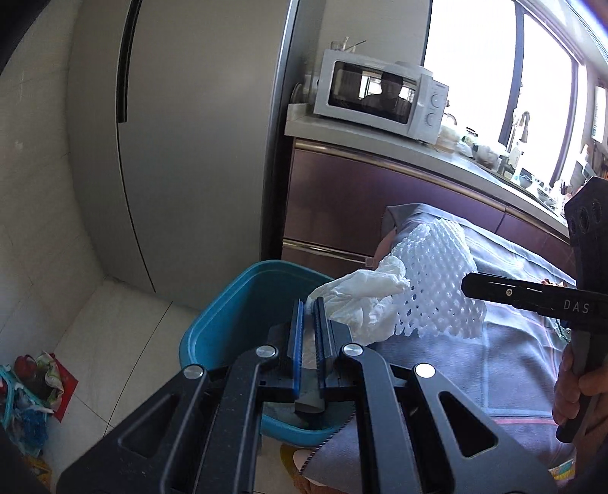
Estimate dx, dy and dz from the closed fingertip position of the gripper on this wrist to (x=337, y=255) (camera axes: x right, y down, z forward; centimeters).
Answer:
(10.0, -0.3, 63.2)

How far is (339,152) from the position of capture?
574 millimetres

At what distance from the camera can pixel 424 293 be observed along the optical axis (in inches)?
6.28

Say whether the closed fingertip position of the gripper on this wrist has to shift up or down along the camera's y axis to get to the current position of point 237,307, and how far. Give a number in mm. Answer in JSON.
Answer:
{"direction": "down", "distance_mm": 44}

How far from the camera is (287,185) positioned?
2.189ft

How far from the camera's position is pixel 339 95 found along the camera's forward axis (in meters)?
0.653

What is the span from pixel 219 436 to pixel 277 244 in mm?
746

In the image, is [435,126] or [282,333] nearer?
[282,333]

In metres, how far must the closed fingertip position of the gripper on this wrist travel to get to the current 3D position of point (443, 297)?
0.108

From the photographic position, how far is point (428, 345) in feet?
0.567

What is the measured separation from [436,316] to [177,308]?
107.1 centimetres

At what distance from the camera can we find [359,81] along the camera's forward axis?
2.013ft

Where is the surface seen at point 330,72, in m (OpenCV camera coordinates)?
(0.077, -0.561, 0.603)

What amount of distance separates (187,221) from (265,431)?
0.641 metres

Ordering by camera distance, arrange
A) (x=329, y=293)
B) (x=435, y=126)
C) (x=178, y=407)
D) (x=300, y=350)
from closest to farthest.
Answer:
(x=178, y=407)
(x=300, y=350)
(x=329, y=293)
(x=435, y=126)

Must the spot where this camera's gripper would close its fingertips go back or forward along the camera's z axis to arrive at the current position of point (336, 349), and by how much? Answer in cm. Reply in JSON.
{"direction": "back", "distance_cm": 4.9}

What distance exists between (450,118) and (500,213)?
0.555 meters

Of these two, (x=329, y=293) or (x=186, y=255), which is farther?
(x=186, y=255)

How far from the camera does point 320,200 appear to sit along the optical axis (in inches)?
26.13

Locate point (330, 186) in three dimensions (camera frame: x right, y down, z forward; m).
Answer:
(0.066, -0.164, 0.633)

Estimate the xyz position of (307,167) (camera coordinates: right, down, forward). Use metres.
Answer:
(0.004, -0.213, 0.609)

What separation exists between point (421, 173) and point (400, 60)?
2.366 feet

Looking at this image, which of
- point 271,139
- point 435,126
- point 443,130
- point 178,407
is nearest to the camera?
point 178,407

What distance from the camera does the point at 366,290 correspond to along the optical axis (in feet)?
0.444

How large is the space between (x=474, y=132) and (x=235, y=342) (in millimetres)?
1390

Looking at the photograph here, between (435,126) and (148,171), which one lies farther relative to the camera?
(435,126)

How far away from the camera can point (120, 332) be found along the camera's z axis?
0.750 meters
